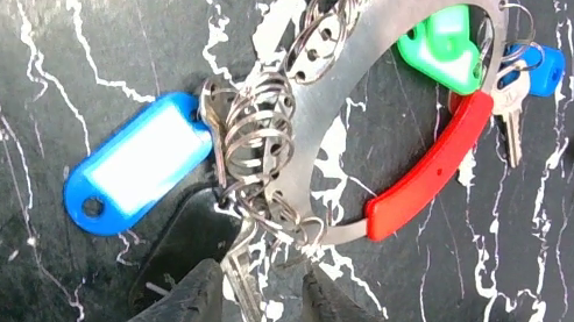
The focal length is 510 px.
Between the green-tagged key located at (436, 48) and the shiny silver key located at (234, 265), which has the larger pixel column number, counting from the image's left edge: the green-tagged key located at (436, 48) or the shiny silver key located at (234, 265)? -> The green-tagged key.
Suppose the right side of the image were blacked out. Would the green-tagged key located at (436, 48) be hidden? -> Yes.
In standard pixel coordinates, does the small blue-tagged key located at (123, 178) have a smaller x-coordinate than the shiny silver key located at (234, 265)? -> Yes.
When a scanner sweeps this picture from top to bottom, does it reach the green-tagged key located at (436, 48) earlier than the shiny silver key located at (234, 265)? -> Yes.
